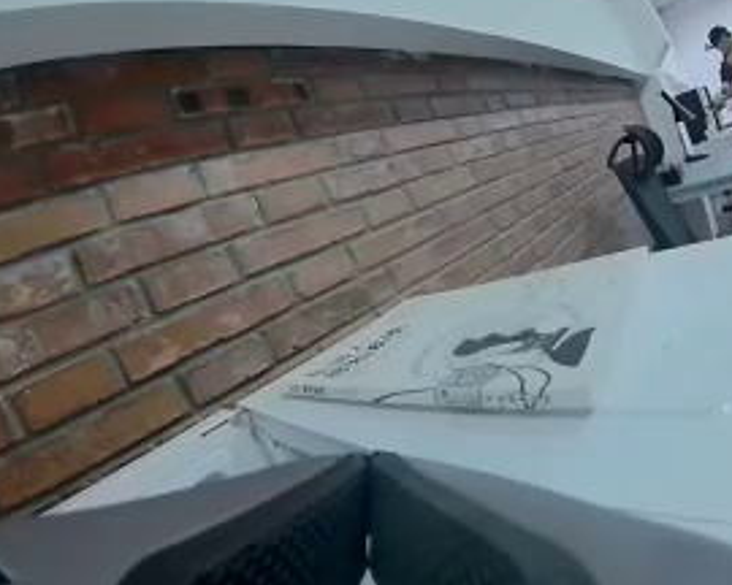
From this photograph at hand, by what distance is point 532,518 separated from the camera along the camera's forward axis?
0.253ft

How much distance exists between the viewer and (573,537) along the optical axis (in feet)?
0.227

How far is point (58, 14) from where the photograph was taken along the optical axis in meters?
0.299

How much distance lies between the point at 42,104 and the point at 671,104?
134.00 inches

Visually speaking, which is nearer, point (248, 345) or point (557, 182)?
point (248, 345)

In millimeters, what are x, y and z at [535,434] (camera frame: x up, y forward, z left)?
(-62, 164, -72)

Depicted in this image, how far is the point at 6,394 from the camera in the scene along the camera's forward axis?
0.343 m

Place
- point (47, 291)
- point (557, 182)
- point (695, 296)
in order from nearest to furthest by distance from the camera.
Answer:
1. point (695, 296)
2. point (47, 291)
3. point (557, 182)

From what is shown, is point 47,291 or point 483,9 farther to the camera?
point 483,9

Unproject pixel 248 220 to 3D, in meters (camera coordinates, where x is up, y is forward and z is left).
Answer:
(0.096, 0.541, 0.161)

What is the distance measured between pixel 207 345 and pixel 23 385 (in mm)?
210

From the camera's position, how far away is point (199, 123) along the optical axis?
513 millimetres

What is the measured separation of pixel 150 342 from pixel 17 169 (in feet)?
0.823

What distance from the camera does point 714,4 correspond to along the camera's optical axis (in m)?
2.313

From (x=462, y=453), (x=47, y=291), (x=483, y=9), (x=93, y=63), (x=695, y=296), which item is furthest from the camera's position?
(x=483, y=9)

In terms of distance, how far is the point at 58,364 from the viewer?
380 mm

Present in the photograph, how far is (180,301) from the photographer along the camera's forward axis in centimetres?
47.2

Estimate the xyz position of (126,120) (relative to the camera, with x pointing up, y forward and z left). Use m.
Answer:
(0.213, 0.453, 0.306)

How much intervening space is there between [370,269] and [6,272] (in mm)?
490

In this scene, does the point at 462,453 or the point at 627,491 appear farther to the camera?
the point at 462,453

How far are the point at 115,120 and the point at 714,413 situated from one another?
605 mm

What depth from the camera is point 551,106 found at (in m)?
1.278

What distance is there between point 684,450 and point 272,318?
488 millimetres
